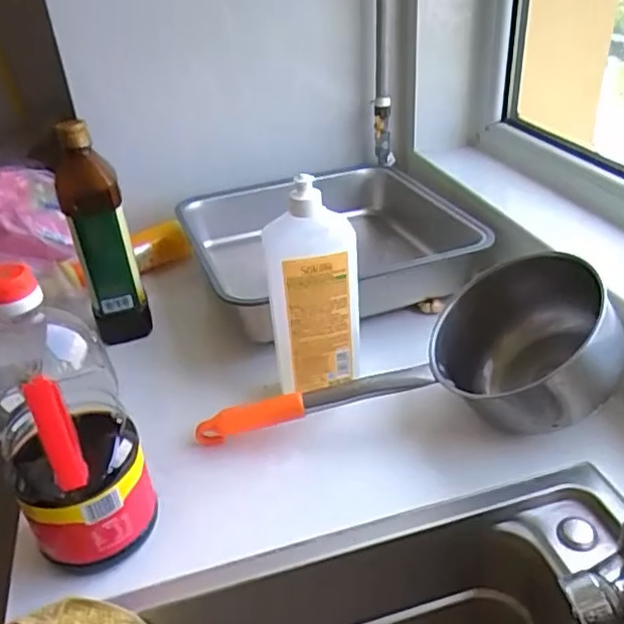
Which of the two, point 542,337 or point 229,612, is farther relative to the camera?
point 542,337

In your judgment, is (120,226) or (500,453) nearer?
(500,453)

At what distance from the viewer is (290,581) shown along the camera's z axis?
51.3 cm

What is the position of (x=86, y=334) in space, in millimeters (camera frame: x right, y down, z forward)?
(-166, 17, 453)

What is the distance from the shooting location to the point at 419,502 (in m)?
0.551

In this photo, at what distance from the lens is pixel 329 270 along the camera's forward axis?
1.886 ft

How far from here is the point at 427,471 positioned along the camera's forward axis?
576 millimetres

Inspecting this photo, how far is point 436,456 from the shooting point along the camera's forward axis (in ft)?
1.931

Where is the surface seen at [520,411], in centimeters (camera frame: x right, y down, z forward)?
(18.6, 8.8, 55.0)

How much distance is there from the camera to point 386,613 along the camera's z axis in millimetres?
566

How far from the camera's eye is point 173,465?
0.620 meters

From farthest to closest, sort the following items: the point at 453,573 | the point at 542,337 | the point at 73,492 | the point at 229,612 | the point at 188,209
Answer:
the point at 188,209
the point at 542,337
the point at 453,573
the point at 229,612
the point at 73,492

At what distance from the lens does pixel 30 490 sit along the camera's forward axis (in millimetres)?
466

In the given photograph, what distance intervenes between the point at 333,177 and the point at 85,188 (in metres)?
0.427

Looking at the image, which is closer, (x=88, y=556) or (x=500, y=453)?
(x=88, y=556)

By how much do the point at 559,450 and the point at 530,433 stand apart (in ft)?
0.108

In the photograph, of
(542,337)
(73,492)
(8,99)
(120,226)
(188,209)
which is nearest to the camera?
(73,492)

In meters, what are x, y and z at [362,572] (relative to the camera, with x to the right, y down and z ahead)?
(0.044, 0.223, 0.528)

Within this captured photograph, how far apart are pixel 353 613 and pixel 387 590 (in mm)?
37

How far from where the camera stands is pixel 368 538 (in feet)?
1.720

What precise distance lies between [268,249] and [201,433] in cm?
19.8

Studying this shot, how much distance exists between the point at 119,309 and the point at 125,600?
37.8cm

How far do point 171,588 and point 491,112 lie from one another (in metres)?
1.010
